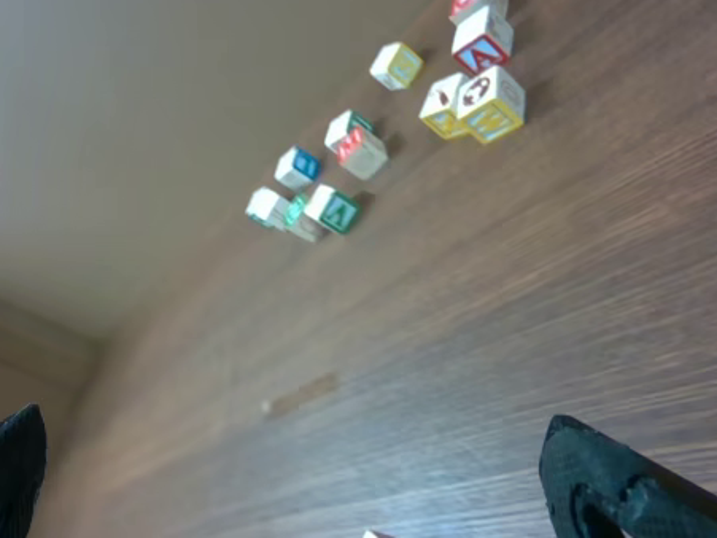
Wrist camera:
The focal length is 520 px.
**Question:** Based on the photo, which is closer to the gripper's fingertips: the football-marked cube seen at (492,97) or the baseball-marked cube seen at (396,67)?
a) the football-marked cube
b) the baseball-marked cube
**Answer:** a)

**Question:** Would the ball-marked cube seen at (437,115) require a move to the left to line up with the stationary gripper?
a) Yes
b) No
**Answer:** a)

